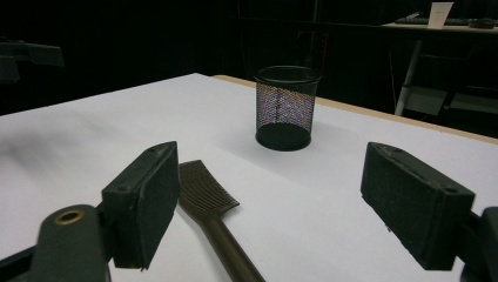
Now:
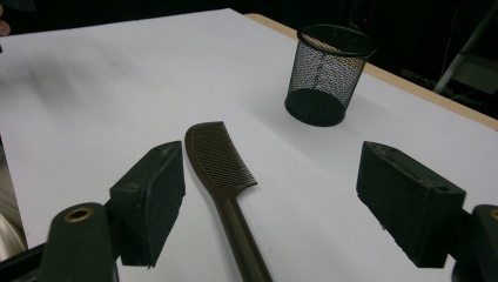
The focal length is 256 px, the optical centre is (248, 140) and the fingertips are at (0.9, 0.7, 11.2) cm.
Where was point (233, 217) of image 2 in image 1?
[220, 233]
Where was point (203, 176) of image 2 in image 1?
[187, 206]
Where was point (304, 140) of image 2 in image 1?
[278, 164]
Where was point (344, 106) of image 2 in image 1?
[308, 131]
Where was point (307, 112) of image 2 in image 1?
[276, 140]
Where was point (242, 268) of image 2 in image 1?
[234, 275]
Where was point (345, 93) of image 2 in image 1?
[306, 121]
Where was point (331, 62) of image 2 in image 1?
[288, 98]
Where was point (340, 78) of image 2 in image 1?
[298, 110]
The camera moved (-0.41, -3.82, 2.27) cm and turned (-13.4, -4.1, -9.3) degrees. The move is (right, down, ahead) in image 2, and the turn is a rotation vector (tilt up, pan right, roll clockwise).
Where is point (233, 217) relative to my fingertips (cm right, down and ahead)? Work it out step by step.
In image 1: (220, 233)
Lens distortion: small
Without the rotation = (220, 233) rotated by (13.4, 4.1, 9.3) degrees = (230, 165)
Disparity in y = 165 − 217 = -52 px
Pixels from centre = 165 − 140 = 25 px
Depth = (focal length × move down − pixels from centre × move ahead) / disparity = (256 × (-3.82) − 25 × 2.27) / (-52) = (-977.92 − 56.75) / (-52) = -1034.67 / (-52) = 19.9 cm
Right of the camera = (x − centre x) × depth / focal length = (233 − 248) × 19.9 / 256 = -1.2 cm
Down from the camera = (y − centre y) × depth / focal length = (217 − 140) × 19.9 / 256 = 6.0 cm
From the fingertips = (right, down, depth) − fingertips = (-1.2, 6.0, 19.9) − (0.9, 0.7, 11.2) = (-2.1, 5.3, 8.7) cm
Is that point where the fingertips would close? no
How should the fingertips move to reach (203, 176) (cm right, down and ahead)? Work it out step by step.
In image 1: (187, 206)
Lens distortion: small
Without the rotation = (187, 206) rotated by (13.4, 4.1, 9.3) degrees = (203, 136)
Disparity in y = 136 − 176 = -40 px
Pixels from centre = 136 − 140 = -4 px
Depth = (focal length × move down − pixels from centre × move ahead) / disparity = (256 × (-3.82) − (-4) × 2.27) / (-40) = (-977.92 − (-9.08)) / (-40) = -968.84 / (-40) = 24.2 cm
Right of the camera = (x − centre x) × depth / focal length = (203 − 248) × 24.2 / 256 = -4.3 cm
Down from the camera = (y − centre y) × depth / focal length = (176 − 140) × 24.2 / 256 = 3.4 cm
From the fingertips = (right, down, depth) − fingertips = (-4.3, 3.4, 24.2) − (0.9, 0.7, 11.2) = (-5.2, 2.7, 13.0) cm
Is that point where the fingertips would close? no
